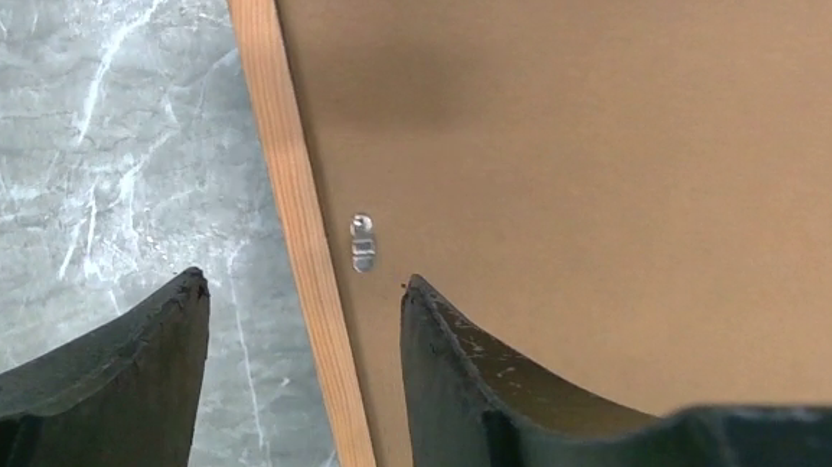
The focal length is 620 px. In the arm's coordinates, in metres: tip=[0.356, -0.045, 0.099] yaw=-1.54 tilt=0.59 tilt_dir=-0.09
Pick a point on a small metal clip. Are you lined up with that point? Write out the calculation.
Small metal clip: pixel (361, 225)
Spot straight below the gripper: (298, 197)
Error right in the picture ≈ 0.024 m
Error up in the picture ≈ -0.014 m
Picture right, in the arm's axes = (cos(yaw), sin(yaw)) = (cos(-1.54), sin(-1.54)) = (0.031, -1.000)
Picture up, in the arm's axes = (-sin(yaw), cos(yaw)) = (1.000, 0.031)
Move = error right · picture right + error up · picture up = 0.024 · (0.031, -1.000) + (-0.014) · (1.000, 0.031) = (-0.013, -0.024) m
New position = tip + move = (0.356, -0.045) + (-0.013, -0.024) = (0.343, -0.069) m
Distance to move = √((-0.013)² + (-0.024)²) = 0.027 m
Lined up (within 0.02 m)? 0.027 ≥ 0.02, so no
